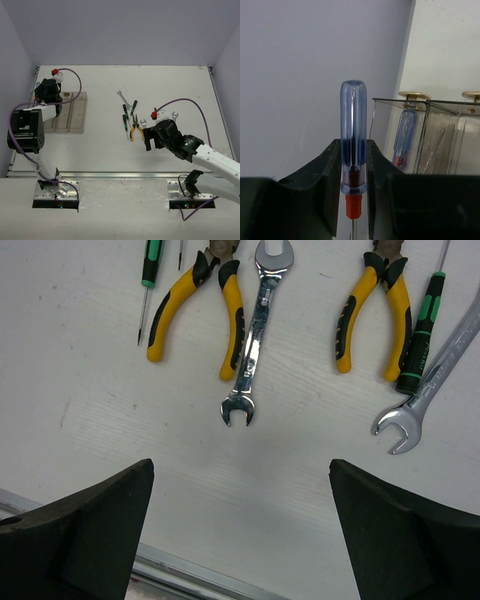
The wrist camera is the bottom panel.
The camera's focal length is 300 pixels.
Question: how far is the green screwdriver seen at <420, 337> away from the gripper tips
Answer: The distance from the fingertips to the green screwdriver seen at <420, 337> is 18.4 cm.

Question: What's the sideways correction so the jaws line up with the silver wrench seen at <252, 330>?
Answer: With respect to the gripper tips, the lateral displacement of the silver wrench seen at <252, 330> is 1.1 cm to the right.

Question: how much further does the gripper need to advance to be level with the silver wrench seen at <252, 330>
Answer: The forward offset of the silver wrench seen at <252, 330> from the gripper's fingertips along the approach axis is 13.6 cm.

